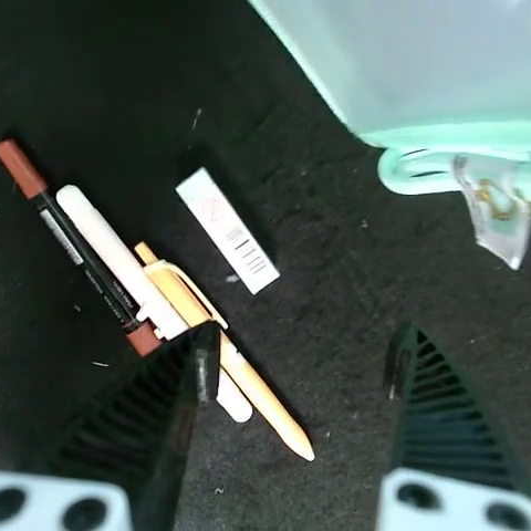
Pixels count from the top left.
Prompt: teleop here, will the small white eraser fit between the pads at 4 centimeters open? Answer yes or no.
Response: yes

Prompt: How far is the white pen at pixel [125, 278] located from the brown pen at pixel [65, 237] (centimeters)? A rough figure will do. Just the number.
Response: 3

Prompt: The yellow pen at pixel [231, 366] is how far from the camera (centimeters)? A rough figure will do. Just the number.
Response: 25

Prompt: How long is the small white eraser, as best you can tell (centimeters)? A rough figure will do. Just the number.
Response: 6

